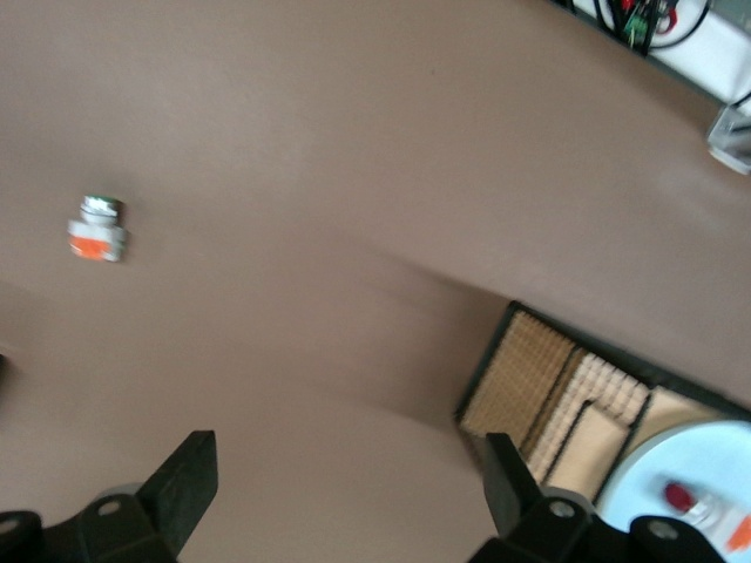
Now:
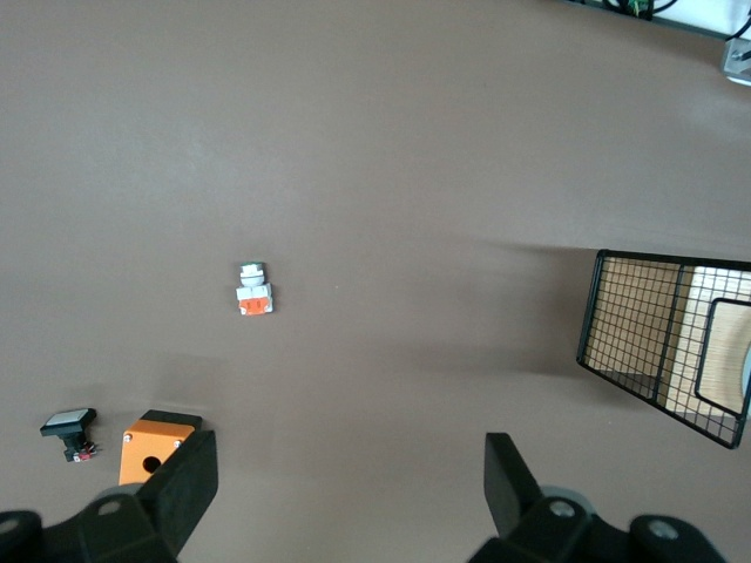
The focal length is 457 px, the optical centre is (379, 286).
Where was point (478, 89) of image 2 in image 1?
[423, 74]
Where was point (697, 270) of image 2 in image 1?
[587, 357]
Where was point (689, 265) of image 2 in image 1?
[583, 349]
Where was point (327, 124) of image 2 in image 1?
[236, 62]
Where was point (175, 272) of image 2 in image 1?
[11, 181]
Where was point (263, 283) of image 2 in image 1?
[112, 225]
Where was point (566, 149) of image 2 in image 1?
[506, 175]
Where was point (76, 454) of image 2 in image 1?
out of view
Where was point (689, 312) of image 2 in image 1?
[564, 402]
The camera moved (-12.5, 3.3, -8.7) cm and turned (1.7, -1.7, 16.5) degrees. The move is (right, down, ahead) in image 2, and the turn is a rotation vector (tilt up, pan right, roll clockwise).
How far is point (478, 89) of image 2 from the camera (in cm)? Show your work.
Match in image 1: (423, 74)
Lens distortion: small
Without the rotation = (423, 74) rotated by (-1.7, 1.7, -16.5) degrees = (376, 84)
Shift in x = 376 - 478 = -102 px
Pixels from centre = 376 - 379 = -3 px
Depth = (focal length · move right - pixels from centre · move ahead) / shift = (457 · (-12.5) - (-3) · (-8.7)) / (-102) = (-5712.5 - 26.1) / (-102) = -5738.6 / (-102) = 56.3 cm
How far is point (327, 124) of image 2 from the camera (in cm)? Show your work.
Match in image 1: (236, 62)
Lens distortion: small
Without the rotation = (236, 62) rotated by (-1.7, 1.7, -16.5) degrees = (198, 127)
Shift in x = 198 - 327 = -129 px
Pixels from centre = 198 - 379 = -181 px
Depth = (focal length · move right - pixels from centre · move ahead) / shift = (457 · (-12.5) - (-181) · (-8.7)) / (-129) = (-5712.5 - 1574.7) / (-129) = -7287.2 / (-129) = 56.5 cm
